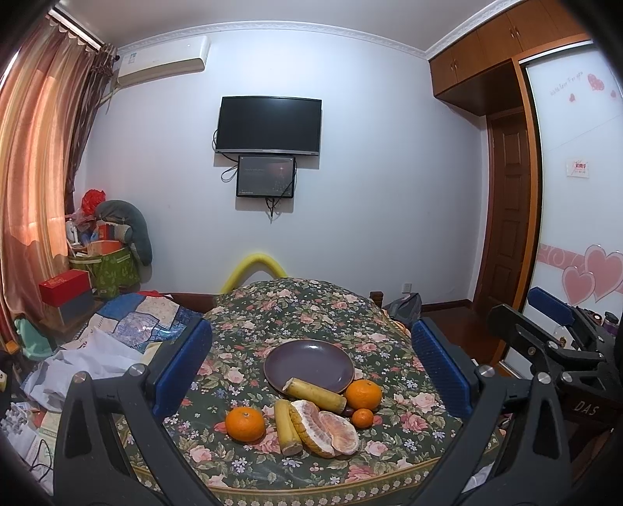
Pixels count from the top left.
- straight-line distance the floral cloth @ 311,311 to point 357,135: 143.1 cm.
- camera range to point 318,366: 50.2 cm.
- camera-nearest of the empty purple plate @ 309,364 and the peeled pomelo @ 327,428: The peeled pomelo.
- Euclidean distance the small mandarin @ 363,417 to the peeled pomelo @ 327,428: 6.4 cm.
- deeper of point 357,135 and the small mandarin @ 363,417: Point 357,135.
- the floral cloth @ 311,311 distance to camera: 78.9 cm.
